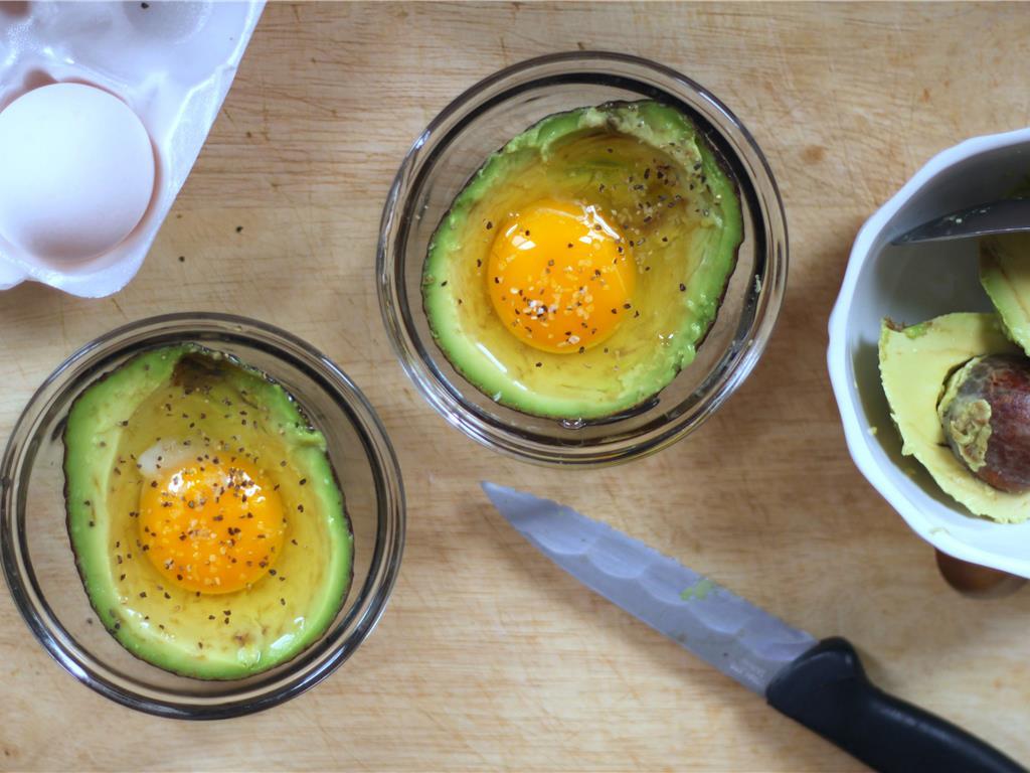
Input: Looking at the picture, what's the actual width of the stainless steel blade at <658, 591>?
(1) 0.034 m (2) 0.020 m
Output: (2)
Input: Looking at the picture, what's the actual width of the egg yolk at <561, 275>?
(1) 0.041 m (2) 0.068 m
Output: (1)
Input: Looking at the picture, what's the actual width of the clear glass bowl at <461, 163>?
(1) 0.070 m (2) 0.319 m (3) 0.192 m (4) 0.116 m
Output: (4)
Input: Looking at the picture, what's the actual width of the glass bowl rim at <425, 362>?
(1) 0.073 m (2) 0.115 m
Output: (2)
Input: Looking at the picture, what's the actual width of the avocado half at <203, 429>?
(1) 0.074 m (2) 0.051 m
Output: (1)
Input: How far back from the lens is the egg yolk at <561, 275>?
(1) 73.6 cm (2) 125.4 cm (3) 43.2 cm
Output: (3)
